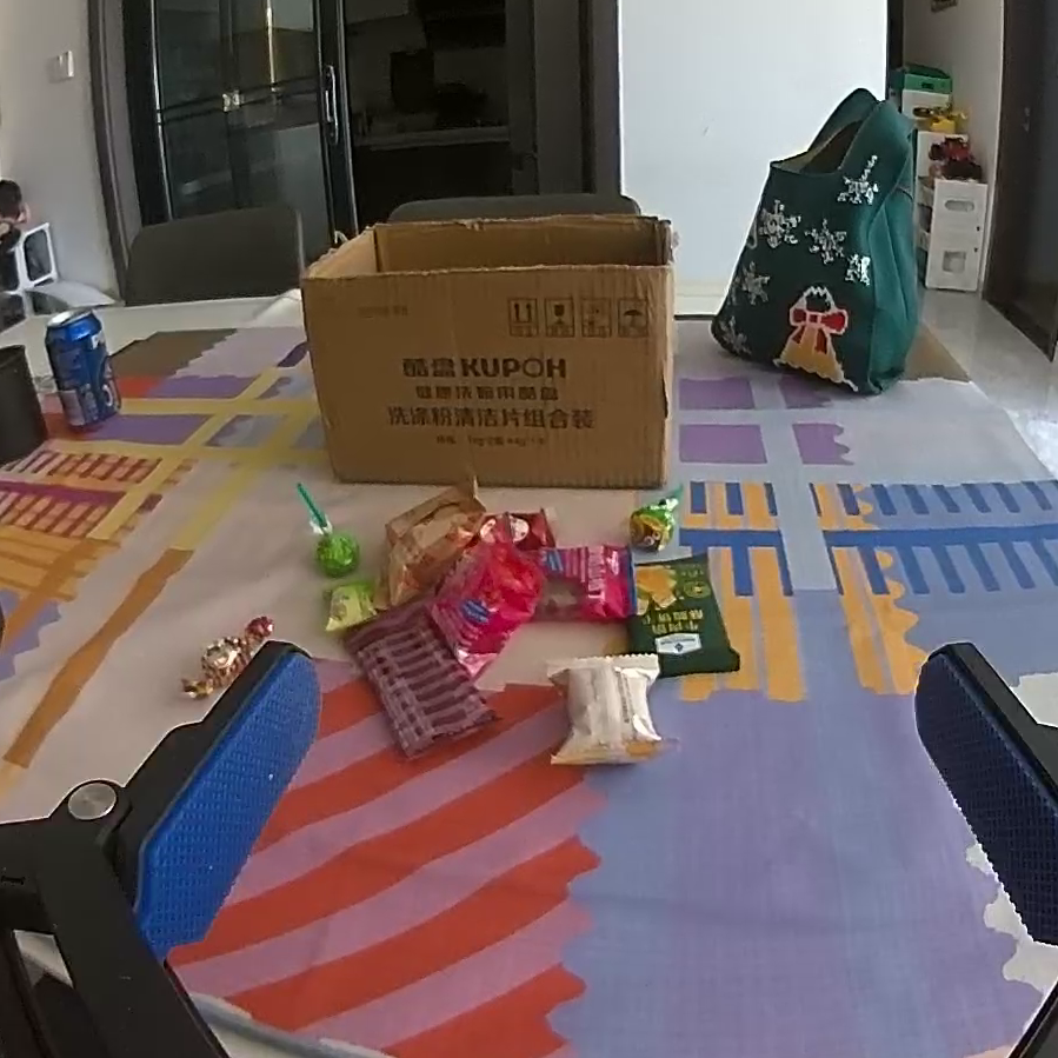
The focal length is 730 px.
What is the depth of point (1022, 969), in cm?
17.0
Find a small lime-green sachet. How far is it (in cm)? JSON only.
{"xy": [351, 604], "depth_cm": 34.2}
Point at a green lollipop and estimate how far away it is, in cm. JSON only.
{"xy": [333, 545], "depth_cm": 37.6}
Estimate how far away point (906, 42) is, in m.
4.01
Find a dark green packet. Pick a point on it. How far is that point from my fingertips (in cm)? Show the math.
Where the fingertips would meet: pixel (624, 630), depth ≈ 12.9 cm
Dark green packet: pixel (677, 630), depth ≈ 32.9 cm
Ahead = object depth − fingertip depth = 32.9 − 12.9 = 20.0 cm
Right of the fingertips ≈ 2.6 cm
Down from the fingertips ≈ 5.6 cm
Total distance = √(ahead² + right² + down²) = √(20.0² + 2.6² + 5.6²) = 20.9 cm
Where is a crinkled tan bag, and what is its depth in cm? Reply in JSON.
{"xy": [433, 533], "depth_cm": 35.8}
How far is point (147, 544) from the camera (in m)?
0.41
